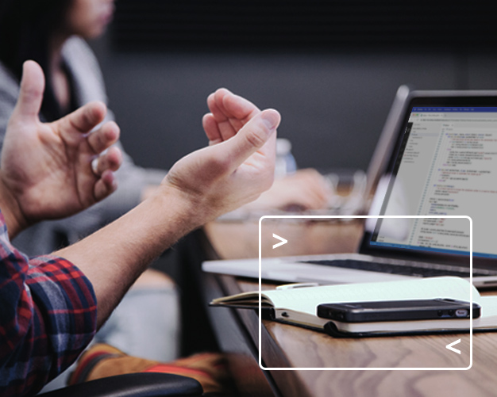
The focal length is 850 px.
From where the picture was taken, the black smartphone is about 72.3 centimetres away.
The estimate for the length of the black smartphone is 13.8 centimetres.
